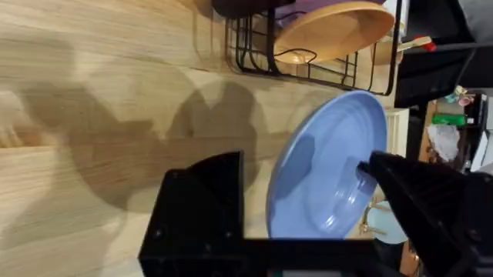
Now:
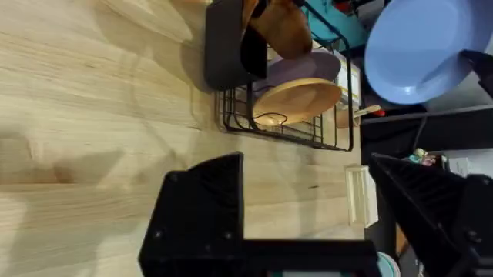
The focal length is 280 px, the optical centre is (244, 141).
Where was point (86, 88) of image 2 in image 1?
[45, 17]
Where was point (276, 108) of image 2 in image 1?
[304, 43]
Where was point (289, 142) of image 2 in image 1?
[315, 84]
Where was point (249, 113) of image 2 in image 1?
[270, 49]
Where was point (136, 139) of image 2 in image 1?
[123, 86]
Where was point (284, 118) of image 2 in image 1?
[313, 56]
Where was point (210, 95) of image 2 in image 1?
[220, 23]
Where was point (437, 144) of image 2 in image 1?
[480, 81]
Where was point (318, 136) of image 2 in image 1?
[350, 76]
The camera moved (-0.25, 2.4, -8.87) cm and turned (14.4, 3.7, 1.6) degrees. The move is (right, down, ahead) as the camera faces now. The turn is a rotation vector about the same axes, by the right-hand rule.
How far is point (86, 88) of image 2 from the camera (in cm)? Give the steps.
In image 1: (45, 17)
Lens distortion: small
Corrected for the turn = (45, 17) rotated by (-14.4, -3.7, -1.6) degrees = (30, 96)
Disparity in x = 30 − 86 = -56 px
Pixels from centre = 30 − 244 = -214 px
Depth = (focal length × move right − pixels from centre × move ahead) ÷ disparity = (280 × (-0.25) − (-214) × (-8.87)) ÷ (-56) = (-70 − 1898.18) ÷ (-56) = -1968.18 ÷ (-56) = 35.1 cm
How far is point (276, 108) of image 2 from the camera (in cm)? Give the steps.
In image 1: (304, 43)
Lens distortion: small
Corrected for the turn = (304, 43) rotated by (-14.4, -3.7, -1.6) degrees = (281, 116)
Disparity in y = 116 − 108 = 8 px, too small to triangulate
Depth ≈ 56.3 cm
